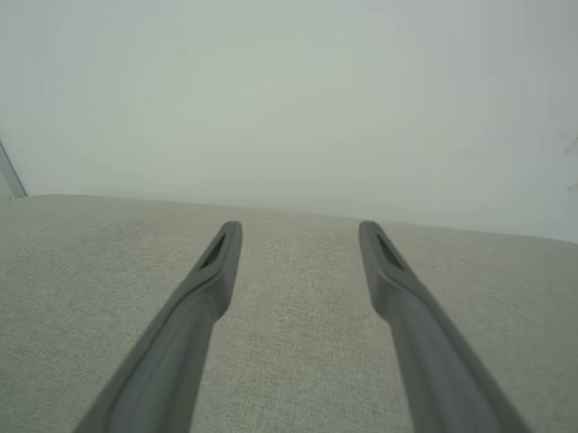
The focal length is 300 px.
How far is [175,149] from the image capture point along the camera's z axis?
68.6 cm

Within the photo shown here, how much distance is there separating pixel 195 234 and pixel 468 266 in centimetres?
36.0

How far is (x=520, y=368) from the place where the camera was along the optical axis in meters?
0.233

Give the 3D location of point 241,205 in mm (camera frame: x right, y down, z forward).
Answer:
(-114, -28, 714)

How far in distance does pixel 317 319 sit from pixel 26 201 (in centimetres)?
63.8

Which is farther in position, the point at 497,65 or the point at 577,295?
the point at 497,65

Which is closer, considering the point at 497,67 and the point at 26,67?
the point at 497,67

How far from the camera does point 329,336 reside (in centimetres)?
26.4

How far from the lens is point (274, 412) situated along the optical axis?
211 mm

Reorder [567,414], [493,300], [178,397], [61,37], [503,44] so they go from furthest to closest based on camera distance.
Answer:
[61,37]
[503,44]
[493,300]
[567,414]
[178,397]

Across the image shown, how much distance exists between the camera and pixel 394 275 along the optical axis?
3.15 inches

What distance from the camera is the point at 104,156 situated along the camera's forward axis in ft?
2.451

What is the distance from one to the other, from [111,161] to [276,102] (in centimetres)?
46.7

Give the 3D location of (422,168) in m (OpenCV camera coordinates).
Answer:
(0.264, -0.096, 0.571)

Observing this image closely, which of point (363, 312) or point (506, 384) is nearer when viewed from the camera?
point (506, 384)

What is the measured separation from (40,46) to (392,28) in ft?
2.497

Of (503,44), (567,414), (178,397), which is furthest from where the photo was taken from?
(503,44)

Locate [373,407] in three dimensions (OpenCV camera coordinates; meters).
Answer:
(0.062, 0.139, 0.211)

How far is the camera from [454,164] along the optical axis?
55.4cm

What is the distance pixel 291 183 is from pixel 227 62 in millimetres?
272

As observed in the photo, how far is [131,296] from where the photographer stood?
31.5cm

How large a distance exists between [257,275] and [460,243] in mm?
282

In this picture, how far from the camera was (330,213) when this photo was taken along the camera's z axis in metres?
0.667
